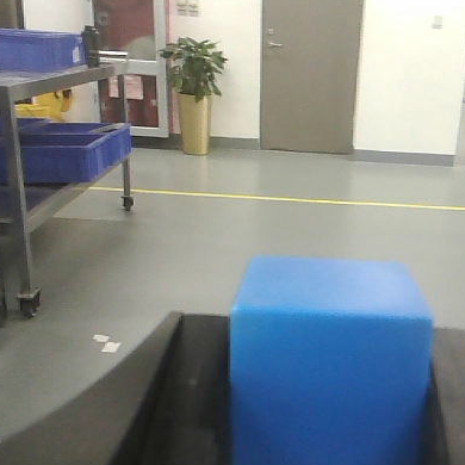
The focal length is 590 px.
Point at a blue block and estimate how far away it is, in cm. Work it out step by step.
Location: (332, 335)
Edge pixels: (232, 371), (428, 378)
Size in pixels = √((428 − 232)² + (378 − 371)²) = 196 px
Actual size ≈ 3.1 cm
Depth = focal length × actual size / size in pixels = 590 × 3.1 / 196 = 9.3 cm
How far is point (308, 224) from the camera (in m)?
3.435
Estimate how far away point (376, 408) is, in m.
0.095
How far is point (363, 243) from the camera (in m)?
3.202
